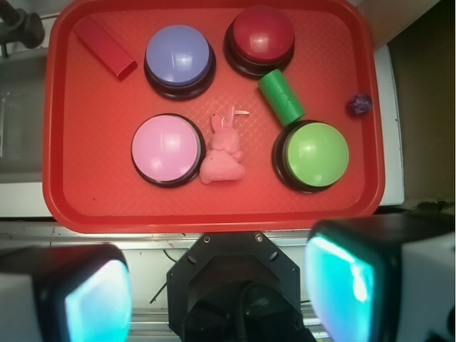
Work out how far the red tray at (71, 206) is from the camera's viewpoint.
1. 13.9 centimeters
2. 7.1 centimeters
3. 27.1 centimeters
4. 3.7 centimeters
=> 3
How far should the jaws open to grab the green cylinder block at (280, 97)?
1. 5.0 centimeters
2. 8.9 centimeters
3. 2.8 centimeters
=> 3
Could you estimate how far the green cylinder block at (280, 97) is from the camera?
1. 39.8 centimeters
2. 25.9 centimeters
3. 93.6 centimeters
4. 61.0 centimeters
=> 2
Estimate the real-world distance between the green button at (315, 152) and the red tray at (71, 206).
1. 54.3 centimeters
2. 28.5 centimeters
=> 2
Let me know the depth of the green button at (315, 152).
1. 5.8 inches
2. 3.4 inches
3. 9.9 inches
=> 3
